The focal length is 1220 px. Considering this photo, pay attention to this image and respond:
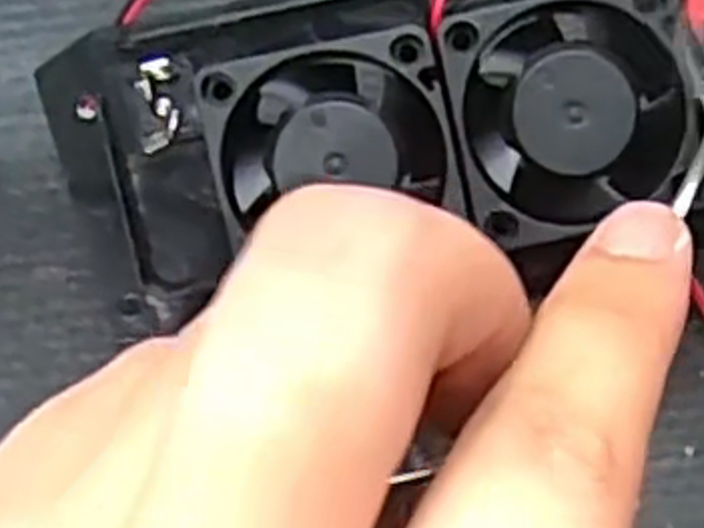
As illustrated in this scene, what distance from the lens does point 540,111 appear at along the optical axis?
7.99 inches

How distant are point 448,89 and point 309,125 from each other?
0.078 ft

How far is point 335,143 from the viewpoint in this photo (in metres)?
0.21

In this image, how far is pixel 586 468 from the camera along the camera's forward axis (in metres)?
0.13

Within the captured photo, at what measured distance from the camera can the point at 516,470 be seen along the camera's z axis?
127mm

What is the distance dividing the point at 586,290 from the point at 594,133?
57mm

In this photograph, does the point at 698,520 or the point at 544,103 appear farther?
the point at 698,520

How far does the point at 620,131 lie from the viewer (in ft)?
0.66

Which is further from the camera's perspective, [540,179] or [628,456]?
[540,179]

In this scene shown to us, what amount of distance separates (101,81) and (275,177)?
1.57 inches

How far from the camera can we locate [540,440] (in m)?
0.13

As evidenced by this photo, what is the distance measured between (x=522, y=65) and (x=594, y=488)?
3.81 inches

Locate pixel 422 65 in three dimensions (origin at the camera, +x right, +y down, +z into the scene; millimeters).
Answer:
(12, -33, 203)

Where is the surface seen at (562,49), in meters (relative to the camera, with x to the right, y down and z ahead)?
(0.035, -0.036, 0.204)

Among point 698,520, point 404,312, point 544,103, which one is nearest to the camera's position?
point 404,312

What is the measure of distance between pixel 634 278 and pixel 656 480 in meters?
0.09

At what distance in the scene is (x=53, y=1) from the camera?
0.844 ft

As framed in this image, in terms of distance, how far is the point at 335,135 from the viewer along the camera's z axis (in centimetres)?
20.5

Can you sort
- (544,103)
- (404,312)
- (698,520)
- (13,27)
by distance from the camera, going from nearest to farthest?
(404,312), (544,103), (698,520), (13,27)

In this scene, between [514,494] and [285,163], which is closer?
[514,494]

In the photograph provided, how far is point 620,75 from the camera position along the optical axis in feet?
0.66

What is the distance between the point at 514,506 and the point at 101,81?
131 mm

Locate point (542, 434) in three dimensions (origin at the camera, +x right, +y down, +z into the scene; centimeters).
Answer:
(2.0, 1.8, 13.0)
